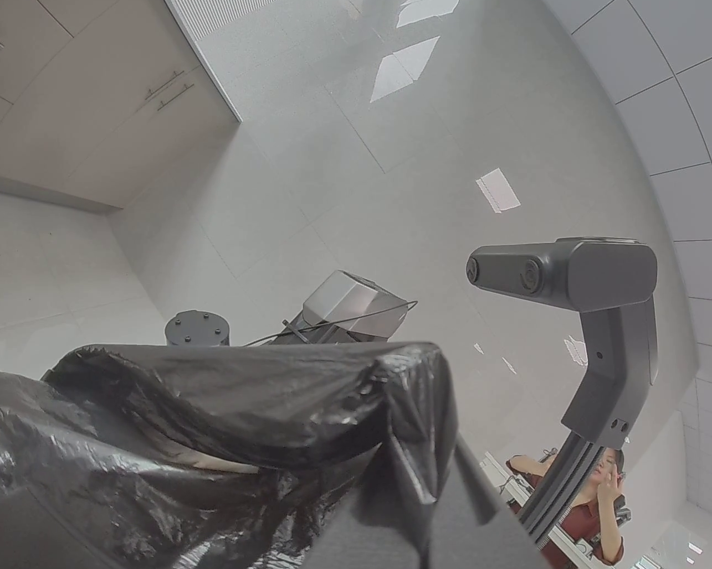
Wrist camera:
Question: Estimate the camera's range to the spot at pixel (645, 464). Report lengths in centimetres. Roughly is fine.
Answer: 151 cm.

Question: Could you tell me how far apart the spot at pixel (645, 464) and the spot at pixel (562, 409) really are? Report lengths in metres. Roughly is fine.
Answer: 1.58 m.

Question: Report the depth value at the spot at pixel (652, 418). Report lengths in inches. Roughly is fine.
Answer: 59 in.

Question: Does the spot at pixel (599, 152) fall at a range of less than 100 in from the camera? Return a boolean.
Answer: True

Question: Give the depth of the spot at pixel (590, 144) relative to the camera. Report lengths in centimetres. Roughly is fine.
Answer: 126 cm.

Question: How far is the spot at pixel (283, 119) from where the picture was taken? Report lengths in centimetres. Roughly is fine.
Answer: 117 cm.

